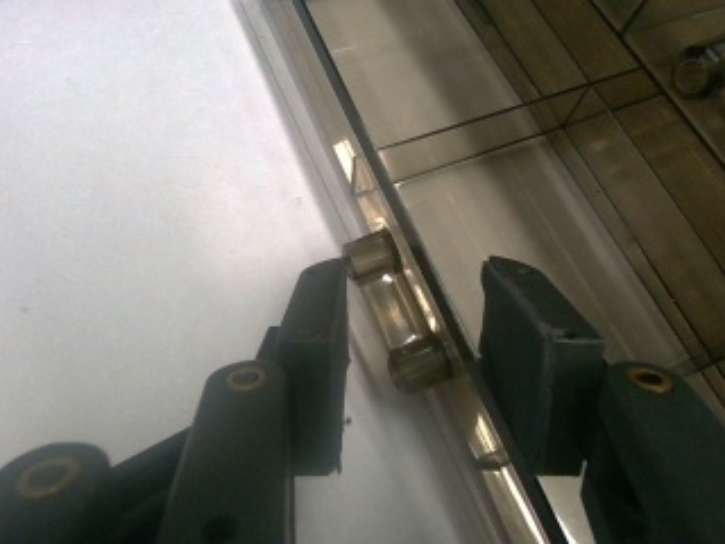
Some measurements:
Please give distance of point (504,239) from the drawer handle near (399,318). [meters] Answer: Best guess: 0.047 meters.
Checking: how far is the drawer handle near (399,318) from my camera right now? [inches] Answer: Close to 3.8 inches.
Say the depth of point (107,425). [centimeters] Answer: 10.6 centimeters or so.
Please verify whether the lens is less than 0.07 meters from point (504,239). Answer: No
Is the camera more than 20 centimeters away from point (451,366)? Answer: No
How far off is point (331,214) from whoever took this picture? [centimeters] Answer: About 12.7 centimeters from the camera.
